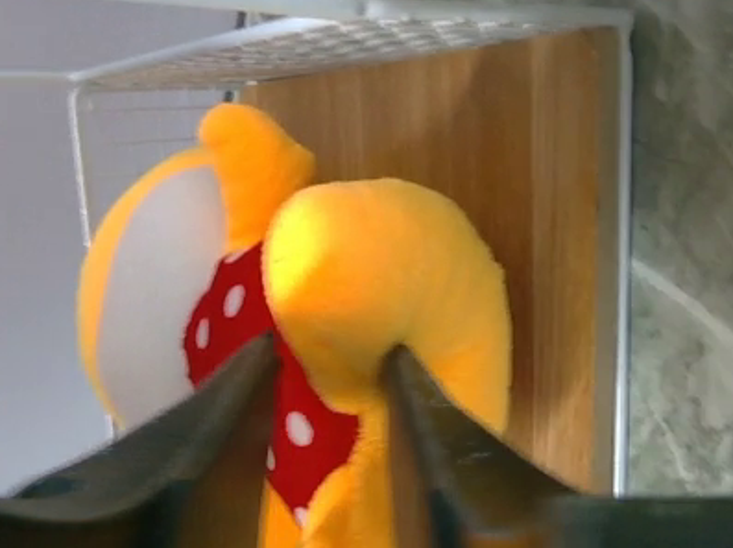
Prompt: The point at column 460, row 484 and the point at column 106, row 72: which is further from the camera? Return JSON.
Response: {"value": "point at column 106, row 72"}

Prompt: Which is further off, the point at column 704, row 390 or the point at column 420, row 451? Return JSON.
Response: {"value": "point at column 704, row 390"}

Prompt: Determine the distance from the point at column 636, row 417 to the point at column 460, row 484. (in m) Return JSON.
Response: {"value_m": 0.128}

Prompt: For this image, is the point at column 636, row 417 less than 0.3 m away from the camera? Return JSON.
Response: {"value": true}

